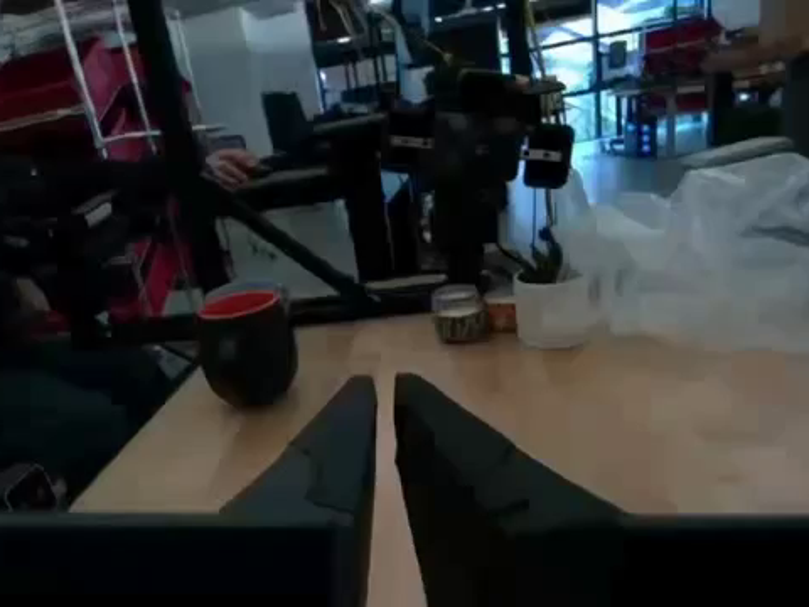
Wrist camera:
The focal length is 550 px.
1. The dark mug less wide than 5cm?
no
